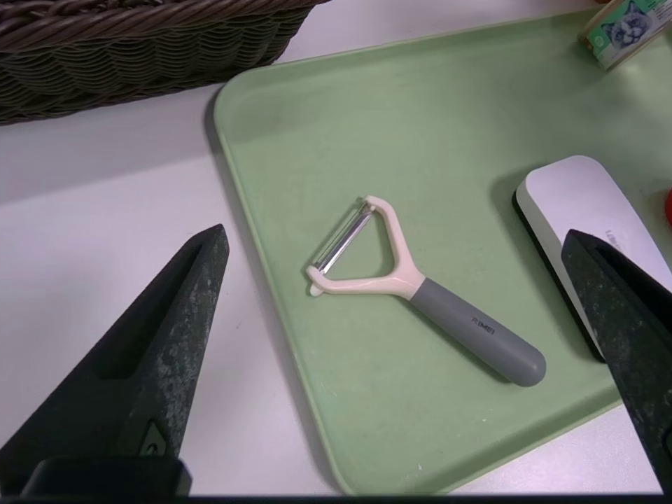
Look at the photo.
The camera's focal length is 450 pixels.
Work out how far the point at (177,348) is from the point at (521,96). Answer in cm. Use a full sentence. -> The distance from the point at (177,348) to the point at (521,96) is 31.8 cm.
Work out how far the point at (169,51) is from the point at (281,59). Answer in cm. Use a full sentence. -> The distance from the point at (169,51) to the point at (281,59) is 9.2 cm.
Work out how far the point at (386,366) is from the point at (341,337). Answer in cm. Use a full sentence. -> The distance from the point at (386,366) to the point at (341,337) is 3.0 cm.
Please verify whether the lens is less than 16 cm from the point at (386,366). -> no
Which is nearer in depth, the point at (341,337) or the point at (177,348)? Use a full sentence. -> Between the point at (341,337) and the point at (177,348), the one more in the foreground is the point at (177,348).
What depth does the camera see the point at (521,96) at (cm)? Use a full sentence. -> In this image, the depth of the point at (521,96) is roughly 32.4 cm.
Camera-to-point at (169,51) range (cm)? Use a full sentence. -> The point at (169,51) appears at a camera distance of 23.5 cm.
